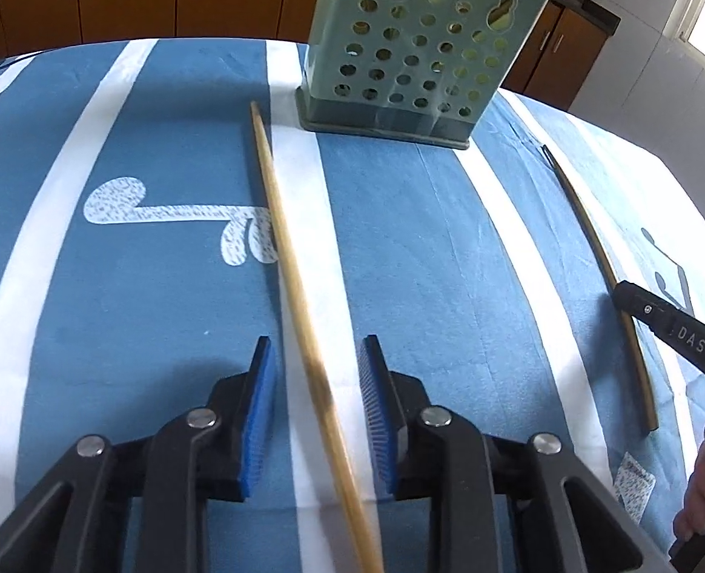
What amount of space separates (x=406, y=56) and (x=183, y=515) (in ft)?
0.768

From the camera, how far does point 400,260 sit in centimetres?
18.3

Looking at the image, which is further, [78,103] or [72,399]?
[78,103]

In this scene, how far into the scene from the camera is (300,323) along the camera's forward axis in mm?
147

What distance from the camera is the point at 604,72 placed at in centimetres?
133.4

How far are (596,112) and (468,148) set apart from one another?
185.0cm

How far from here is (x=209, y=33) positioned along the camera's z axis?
1045 mm

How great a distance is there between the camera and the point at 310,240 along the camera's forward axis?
0.175 metres

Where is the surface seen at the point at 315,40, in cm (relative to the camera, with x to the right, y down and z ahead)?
(-2.0, -15.0, 19.2)

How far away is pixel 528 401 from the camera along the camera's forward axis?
158mm

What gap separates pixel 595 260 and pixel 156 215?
0.288 metres

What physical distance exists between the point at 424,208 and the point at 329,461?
5.80 inches

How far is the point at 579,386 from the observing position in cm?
17.0

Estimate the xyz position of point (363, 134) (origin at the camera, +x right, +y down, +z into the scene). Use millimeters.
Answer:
(9, -101, 236)

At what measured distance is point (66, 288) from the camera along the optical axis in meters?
0.125

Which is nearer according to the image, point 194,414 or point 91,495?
point 91,495

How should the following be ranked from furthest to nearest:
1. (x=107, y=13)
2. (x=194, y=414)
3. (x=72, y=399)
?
(x=107, y=13) → (x=72, y=399) → (x=194, y=414)

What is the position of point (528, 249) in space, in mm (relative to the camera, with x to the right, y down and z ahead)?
(112, -22, 218)

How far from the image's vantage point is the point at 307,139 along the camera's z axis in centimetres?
21.9

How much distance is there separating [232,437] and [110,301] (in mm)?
94

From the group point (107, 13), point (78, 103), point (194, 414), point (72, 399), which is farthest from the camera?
point (107, 13)

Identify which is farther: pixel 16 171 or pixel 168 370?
pixel 16 171

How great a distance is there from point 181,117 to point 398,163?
0.474ft
